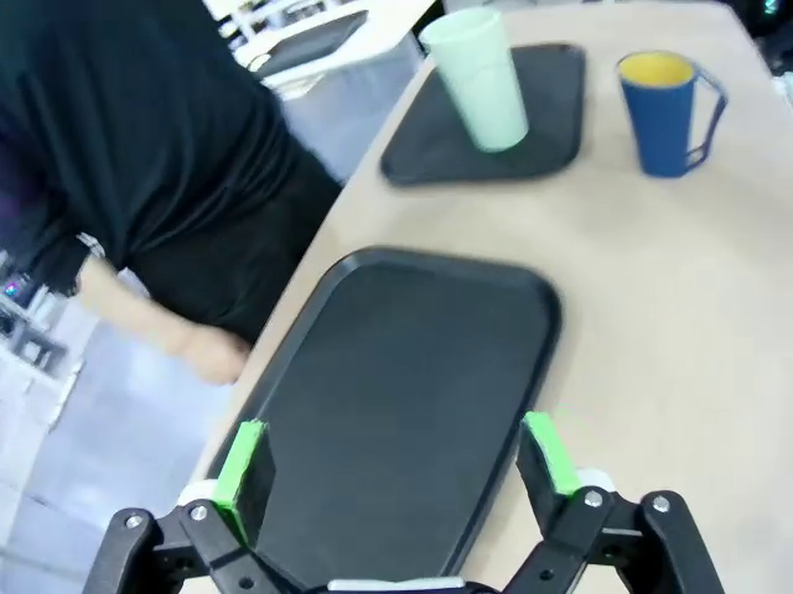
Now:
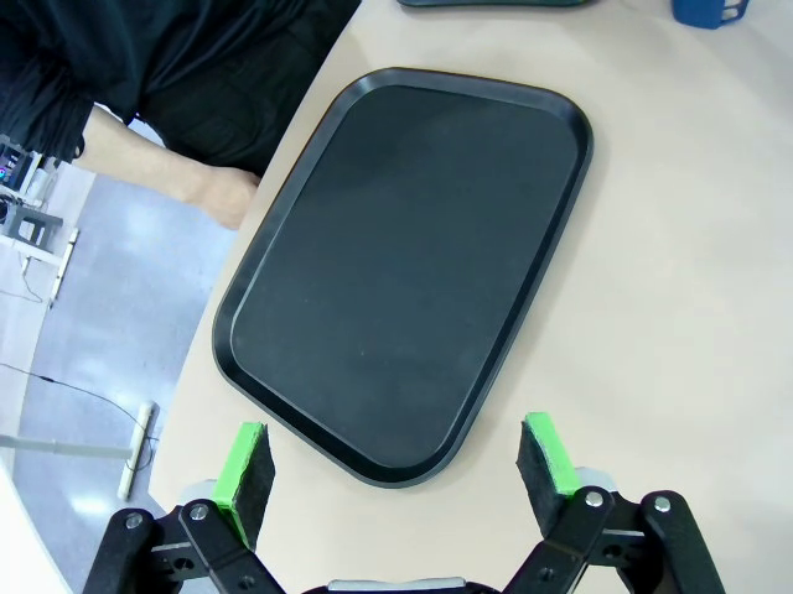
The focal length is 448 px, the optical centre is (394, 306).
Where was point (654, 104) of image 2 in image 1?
[623, 267]
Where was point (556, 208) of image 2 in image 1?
[527, 385]
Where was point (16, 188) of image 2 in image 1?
[25, 307]
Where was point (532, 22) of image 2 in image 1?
[507, 194]
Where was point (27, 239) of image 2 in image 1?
[32, 360]
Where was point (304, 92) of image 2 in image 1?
[297, 263]
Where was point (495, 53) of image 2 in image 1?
[472, 229]
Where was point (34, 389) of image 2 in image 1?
[26, 508]
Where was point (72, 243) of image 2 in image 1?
[76, 373]
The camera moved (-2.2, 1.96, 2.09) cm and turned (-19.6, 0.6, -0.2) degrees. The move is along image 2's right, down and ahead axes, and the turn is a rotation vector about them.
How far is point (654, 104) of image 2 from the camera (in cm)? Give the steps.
Same point in image 1: (623, 267)
Lens distortion: too large to triangulate
Estimated depth: about 30.7 cm
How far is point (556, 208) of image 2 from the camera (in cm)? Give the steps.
Same point in image 1: (527, 385)
Lens distortion: too large to triangulate
Estimated depth: about 31.8 cm
